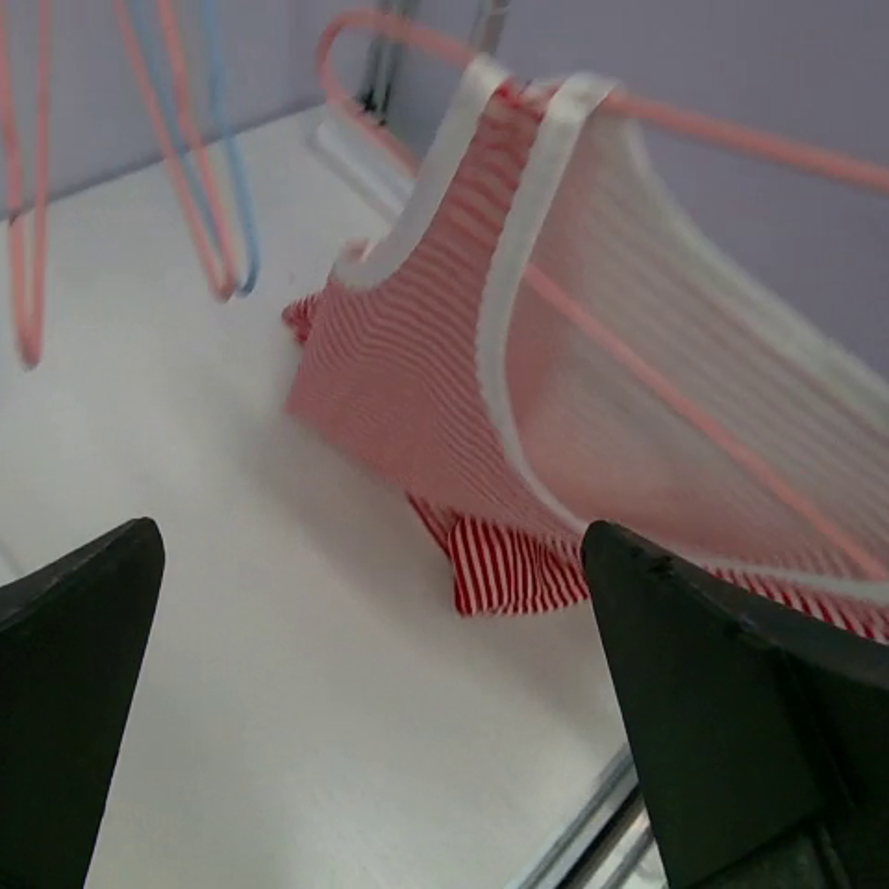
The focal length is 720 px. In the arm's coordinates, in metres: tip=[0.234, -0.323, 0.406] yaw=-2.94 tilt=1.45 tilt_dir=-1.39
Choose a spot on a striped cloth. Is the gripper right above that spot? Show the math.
Striped cloth: pixel (630, 384)
Going straight down, the gripper lands at: (266, 803)
Error right in the image ~ 0.117 m
Error up in the image ~ 0.120 m
Image right, in the arm's axes = (cos(yaw), sin(yaw)) = (cos(-2.94), sin(-2.94)) = (-0.980, -0.200)
Image up, in the arm's axes = (-sin(yaw), cos(yaw)) = (0.200, -0.980)
Move = error right * image right + error up * image up = 0.117 * (-0.980, -0.200) + 0.120 * (0.200, -0.980) = (-0.091, -0.141) m
Target = tip + move = (0.234, -0.323) + (-0.091, -0.141) = (0.143, -0.464) m
Distance to move = sqrt((-0.091)**2 + (-0.141)**2) = 0.168 m
Lined up (within 0.02 m)? 0.168 >= 0.02, so no
